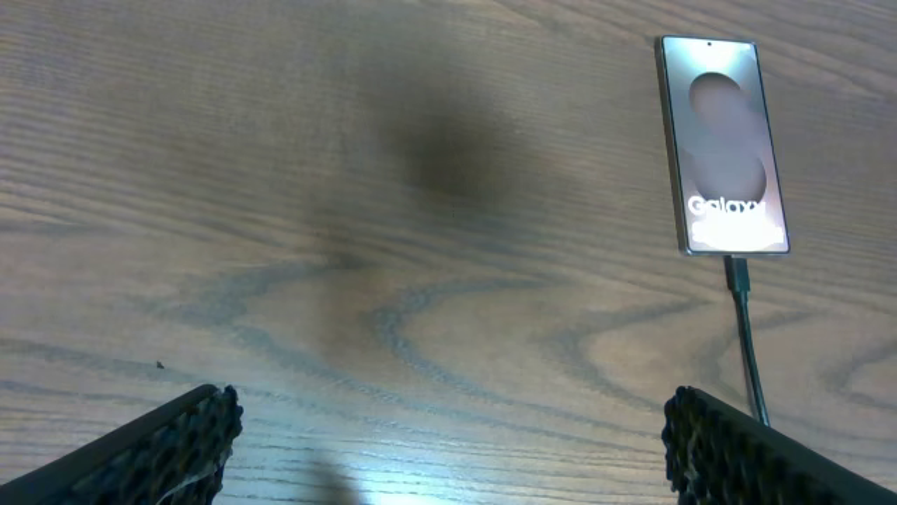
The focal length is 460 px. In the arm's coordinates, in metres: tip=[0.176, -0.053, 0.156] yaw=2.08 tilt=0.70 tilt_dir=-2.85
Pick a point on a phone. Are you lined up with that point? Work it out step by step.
Phone: pixel (723, 173)
Going straight down, the gripper lands at: (397, 379)
Error right in the picture ≈ 0.215 m
Error up in the picture ≈ 0.135 m
Picture right, in the arm's axes = (cos(yaw), sin(yaw)) = (cos(2.08), sin(2.08)) = (-0.487, 0.873)
Picture up, in the arm's axes = (-sin(yaw), cos(yaw)) = (-0.873, -0.487)
Move = error right · picture right + error up · picture up = 0.215 · (-0.487, 0.873) + 0.135 · (-0.873, -0.487) = (-0.223, 0.122) m
New position = tip + move = (0.176, -0.053) + (-0.223, 0.122) = (-0.047, 0.069) m
Length of the move = √((-0.223)² + 0.122²) = 0.254 m
Lined up (within 0.02 m)? 0.254 ≥ 0.02, so no
